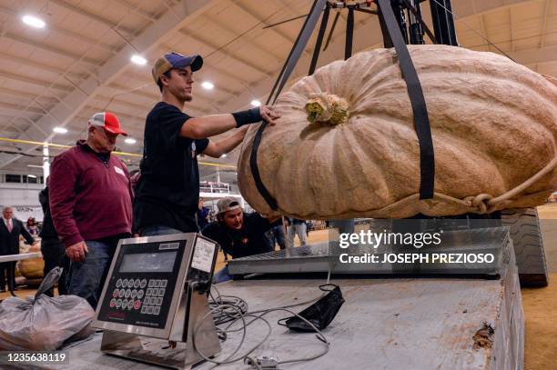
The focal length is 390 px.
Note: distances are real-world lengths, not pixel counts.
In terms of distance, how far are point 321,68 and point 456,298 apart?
112cm

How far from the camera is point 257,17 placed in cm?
1085

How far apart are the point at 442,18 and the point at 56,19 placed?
1002cm

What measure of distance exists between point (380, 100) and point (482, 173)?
0.43 metres

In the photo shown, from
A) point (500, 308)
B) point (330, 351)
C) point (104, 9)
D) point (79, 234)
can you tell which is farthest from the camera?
point (104, 9)

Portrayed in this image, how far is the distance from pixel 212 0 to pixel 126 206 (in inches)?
321

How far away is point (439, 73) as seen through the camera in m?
1.40

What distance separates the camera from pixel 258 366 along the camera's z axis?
87 cm

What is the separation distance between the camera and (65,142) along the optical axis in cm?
1838

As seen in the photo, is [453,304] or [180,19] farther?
[180,19]

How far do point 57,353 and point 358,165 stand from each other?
42.9 inches

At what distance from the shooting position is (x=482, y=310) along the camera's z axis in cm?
113

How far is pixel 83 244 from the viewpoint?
87.7 inches

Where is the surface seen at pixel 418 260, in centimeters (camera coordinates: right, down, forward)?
(62, 34, 173)

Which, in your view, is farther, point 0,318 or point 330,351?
point 0,318

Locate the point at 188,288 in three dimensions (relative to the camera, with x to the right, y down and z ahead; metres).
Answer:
(-0.23, 0.26, 0.98)

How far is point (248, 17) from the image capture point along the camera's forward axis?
10.8 m

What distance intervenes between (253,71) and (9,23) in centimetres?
739

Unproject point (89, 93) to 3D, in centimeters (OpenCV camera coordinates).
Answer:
(-620, -302, 1270)

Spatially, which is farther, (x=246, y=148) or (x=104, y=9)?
(x=104, y=9)

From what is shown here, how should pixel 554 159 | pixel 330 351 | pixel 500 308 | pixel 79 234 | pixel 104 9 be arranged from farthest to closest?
pixel 104 9, pixel 79 234, pixel 554 159, pixel 500 308, pixel 330 351

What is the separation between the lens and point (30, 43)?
10.4 meters

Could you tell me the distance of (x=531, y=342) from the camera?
7.93 feet
